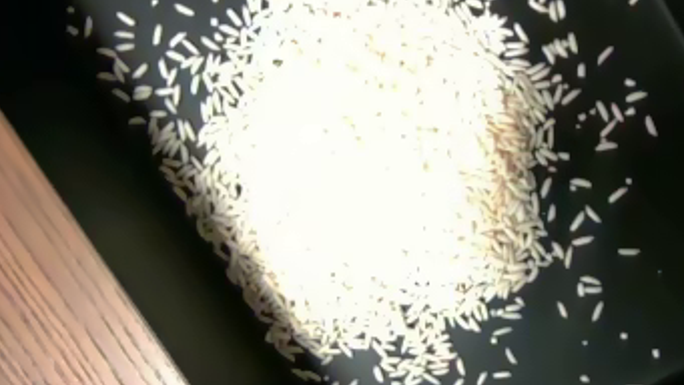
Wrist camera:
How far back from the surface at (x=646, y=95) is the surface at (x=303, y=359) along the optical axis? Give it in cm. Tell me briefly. About 3.4 cm further away.
